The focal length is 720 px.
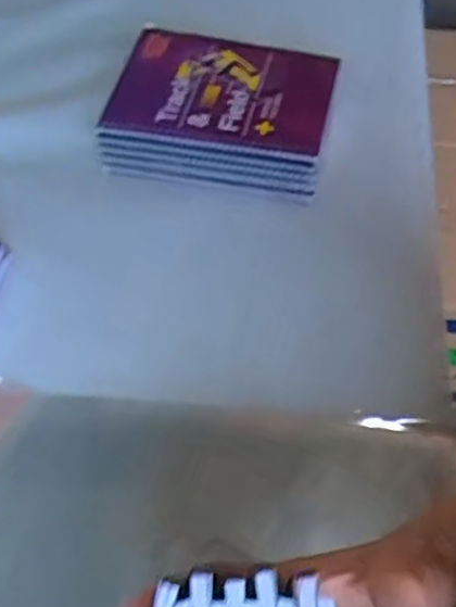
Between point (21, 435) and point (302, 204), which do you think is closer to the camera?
point (21, 435)

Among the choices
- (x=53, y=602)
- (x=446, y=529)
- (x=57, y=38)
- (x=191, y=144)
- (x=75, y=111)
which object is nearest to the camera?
(x=446, y=529)

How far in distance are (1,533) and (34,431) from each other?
0.07 metres

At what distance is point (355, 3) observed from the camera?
4.022ft

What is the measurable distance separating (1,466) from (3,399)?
4.9cm

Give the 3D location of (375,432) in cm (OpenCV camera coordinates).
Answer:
(10.4, 9.1, 50.3)

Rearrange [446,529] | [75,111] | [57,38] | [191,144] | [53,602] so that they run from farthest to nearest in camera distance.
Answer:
[57,38] → [75,111] → [191,144] → [53,602] → [446,529]

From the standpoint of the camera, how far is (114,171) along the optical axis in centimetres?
66.4

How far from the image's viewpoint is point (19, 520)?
0.53 m

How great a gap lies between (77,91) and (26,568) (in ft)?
1.53

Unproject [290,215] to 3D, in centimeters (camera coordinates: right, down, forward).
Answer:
(5.7, -8.0, 65.8)

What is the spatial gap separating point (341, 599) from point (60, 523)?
299 millimetres

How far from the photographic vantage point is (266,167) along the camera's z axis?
0.62 m

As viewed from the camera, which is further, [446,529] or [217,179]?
[217,179]

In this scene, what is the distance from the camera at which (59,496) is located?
1.787ft

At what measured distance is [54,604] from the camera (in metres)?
0.52

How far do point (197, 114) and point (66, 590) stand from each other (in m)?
0.40

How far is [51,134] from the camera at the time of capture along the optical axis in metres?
0.72

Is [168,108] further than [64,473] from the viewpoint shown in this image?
Yes

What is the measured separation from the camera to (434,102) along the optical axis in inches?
49.60

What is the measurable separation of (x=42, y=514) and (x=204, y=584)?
1.025ft

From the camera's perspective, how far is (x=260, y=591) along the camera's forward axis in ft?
0.84

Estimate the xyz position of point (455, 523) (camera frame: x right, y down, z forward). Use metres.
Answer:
(0.106, 0.103, 0.331)
